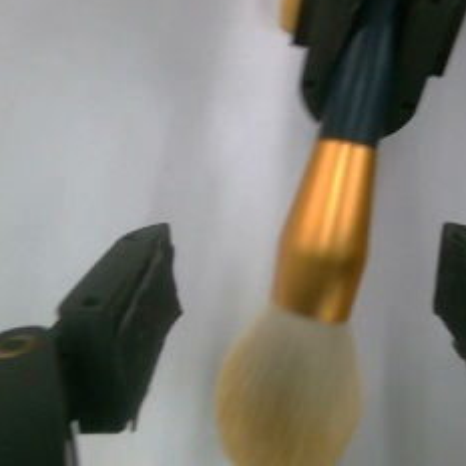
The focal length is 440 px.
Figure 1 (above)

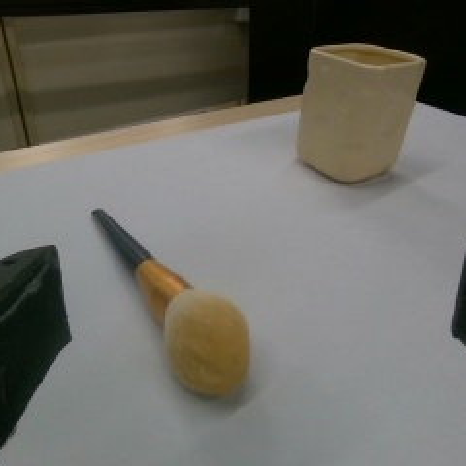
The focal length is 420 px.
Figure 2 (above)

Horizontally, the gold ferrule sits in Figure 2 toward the left.
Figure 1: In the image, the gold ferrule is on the right.
